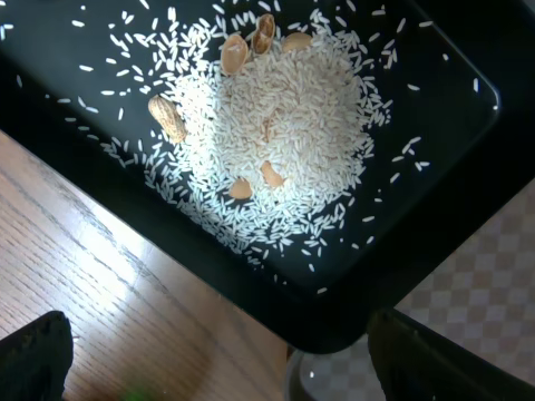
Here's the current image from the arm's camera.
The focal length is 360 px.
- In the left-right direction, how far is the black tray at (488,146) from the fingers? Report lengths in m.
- Right by 0.152m
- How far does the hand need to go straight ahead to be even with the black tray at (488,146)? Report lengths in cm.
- 12.3cm
